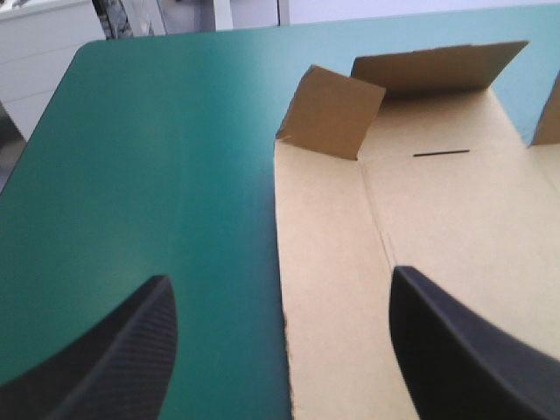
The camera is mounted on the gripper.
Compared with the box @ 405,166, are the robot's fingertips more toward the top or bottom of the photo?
Bottom.
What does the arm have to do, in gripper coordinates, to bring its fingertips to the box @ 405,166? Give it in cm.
Right 13.9 centimetres, down 7.0 centimetres, forward 33.9 centimetres.
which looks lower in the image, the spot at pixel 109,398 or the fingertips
The spot at pixel 109,398.
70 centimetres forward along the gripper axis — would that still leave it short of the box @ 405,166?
No.
